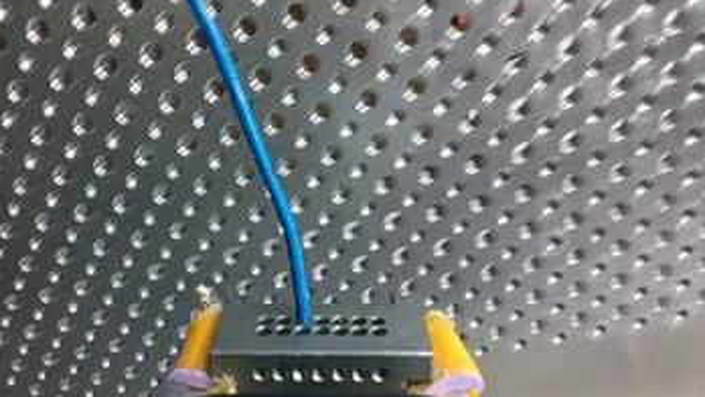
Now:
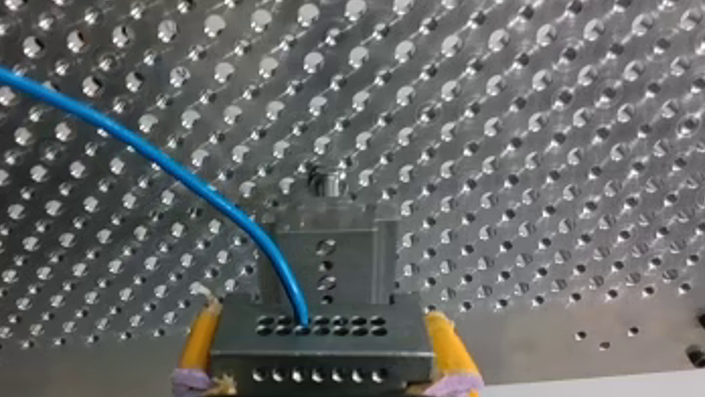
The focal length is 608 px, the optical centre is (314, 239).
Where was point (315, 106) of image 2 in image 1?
out of view
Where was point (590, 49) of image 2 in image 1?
out of view
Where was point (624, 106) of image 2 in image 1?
out of view
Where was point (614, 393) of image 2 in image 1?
out of view
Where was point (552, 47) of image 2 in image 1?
out of view
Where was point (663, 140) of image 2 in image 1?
out of view
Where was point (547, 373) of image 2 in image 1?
out of view
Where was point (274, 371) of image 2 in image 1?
moved
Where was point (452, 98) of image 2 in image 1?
out of view
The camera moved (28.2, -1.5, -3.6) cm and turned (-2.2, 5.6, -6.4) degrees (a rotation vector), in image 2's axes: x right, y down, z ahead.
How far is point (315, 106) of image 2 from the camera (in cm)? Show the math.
Match in image 1: out of view, so can't triangulate
Estimated depth ≈ 28.1 cm
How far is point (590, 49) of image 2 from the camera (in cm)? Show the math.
Match in image 1: out of view, so can't triangulate
Estimated depth ≈ 26.6 cm
